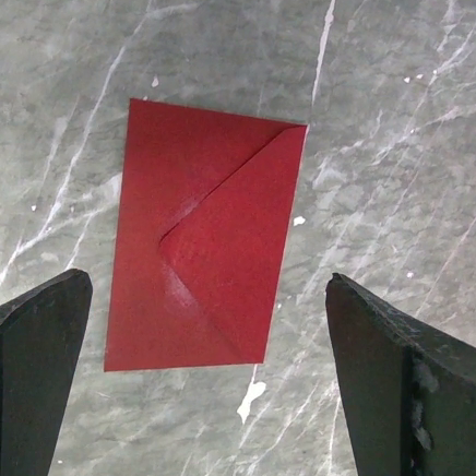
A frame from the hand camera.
(1) how far in front of the tool tip is the envelope, along the approach
In cm, please. Reply in plain English.
Solution: Around 11.2 cm forward.
